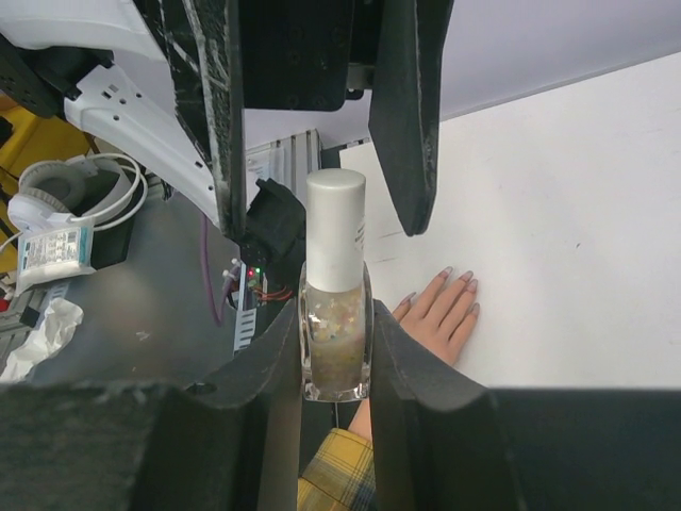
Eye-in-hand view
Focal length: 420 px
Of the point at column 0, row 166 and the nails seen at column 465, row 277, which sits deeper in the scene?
point at column 0, row 166
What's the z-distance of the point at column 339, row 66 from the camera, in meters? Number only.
0.148
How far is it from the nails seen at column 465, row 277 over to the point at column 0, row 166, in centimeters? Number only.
254.1
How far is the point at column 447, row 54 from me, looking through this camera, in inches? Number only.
26.7
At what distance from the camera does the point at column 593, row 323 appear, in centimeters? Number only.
42.4
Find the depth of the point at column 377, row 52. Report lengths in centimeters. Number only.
15.1
